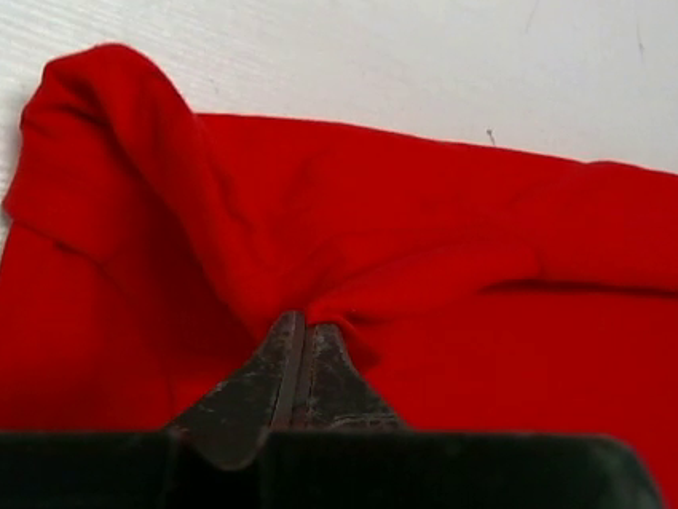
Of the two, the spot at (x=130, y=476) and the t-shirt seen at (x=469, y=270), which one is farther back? the t-shirt seen at (x=469, y=270)
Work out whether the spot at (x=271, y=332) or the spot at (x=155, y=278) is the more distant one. the spot at (x=155, y=278)
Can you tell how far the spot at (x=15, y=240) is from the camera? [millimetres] 199 millimetres
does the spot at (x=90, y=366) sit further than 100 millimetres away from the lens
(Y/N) Y
